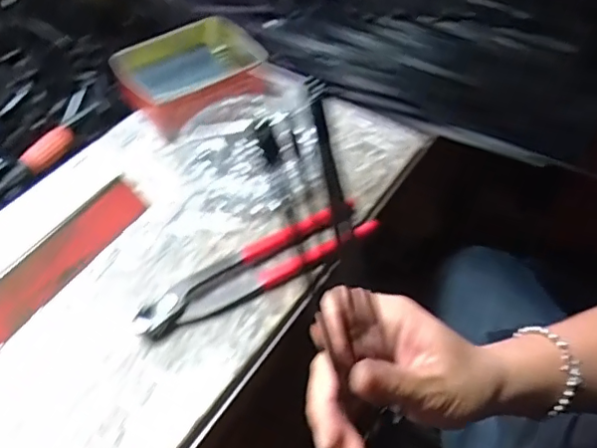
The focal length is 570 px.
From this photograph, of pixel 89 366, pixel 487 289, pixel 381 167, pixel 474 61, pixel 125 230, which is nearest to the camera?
pixel 89 366

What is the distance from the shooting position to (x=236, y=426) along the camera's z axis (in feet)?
2.844

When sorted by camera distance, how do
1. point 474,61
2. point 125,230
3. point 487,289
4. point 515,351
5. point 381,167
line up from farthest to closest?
1. point 487,289
2. point 474,61
3. point 381,167
4. point 125,230
5. point 515,351

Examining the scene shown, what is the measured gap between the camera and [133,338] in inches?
15.95

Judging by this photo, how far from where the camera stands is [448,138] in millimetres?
544

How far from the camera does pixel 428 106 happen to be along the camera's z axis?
1.847 feet

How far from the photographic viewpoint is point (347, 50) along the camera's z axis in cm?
59.1

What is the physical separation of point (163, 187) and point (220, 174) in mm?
50

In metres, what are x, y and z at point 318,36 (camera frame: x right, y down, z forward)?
(0.021, -0.197, 0.598)

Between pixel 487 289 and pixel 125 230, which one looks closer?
pixel 125 230

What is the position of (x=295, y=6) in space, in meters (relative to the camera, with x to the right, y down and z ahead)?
(-0.004, -0.237, 0.622)

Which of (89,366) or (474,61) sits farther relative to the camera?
(474,61)

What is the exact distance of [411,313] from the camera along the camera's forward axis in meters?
0.322

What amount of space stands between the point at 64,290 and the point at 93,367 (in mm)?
70

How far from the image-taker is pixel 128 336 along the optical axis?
1.334 feet

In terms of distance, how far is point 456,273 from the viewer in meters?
0.659

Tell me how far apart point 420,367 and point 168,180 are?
0.287 m

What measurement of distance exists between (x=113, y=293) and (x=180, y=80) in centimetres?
28.2

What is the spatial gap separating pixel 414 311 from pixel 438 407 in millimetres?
54

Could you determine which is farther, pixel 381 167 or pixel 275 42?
pixel 275 42

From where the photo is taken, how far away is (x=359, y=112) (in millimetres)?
568

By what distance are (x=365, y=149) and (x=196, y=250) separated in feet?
0.621

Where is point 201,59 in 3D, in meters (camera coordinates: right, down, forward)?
(-0.104, -0.177, 0.613)
